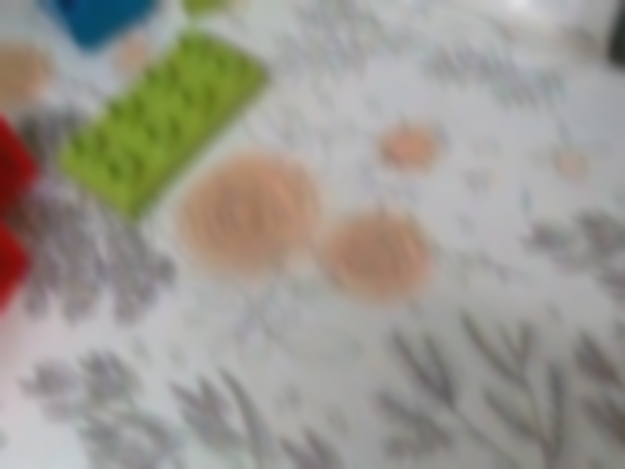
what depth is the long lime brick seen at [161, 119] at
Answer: I'd say 0.277 m.
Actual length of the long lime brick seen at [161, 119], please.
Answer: 0.063 m, roughly.
